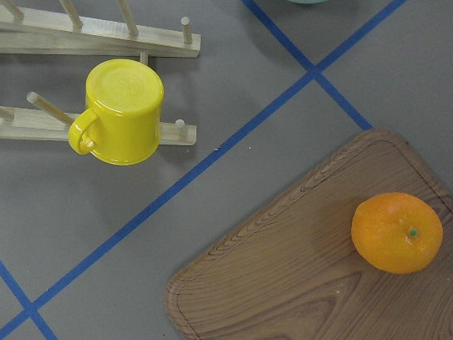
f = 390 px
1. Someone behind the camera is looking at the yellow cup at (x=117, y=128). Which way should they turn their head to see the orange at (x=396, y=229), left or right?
right
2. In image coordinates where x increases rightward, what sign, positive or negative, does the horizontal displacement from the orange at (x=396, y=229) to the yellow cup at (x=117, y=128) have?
negative
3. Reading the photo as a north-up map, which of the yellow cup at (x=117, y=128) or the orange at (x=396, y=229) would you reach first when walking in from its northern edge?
the yellow cup
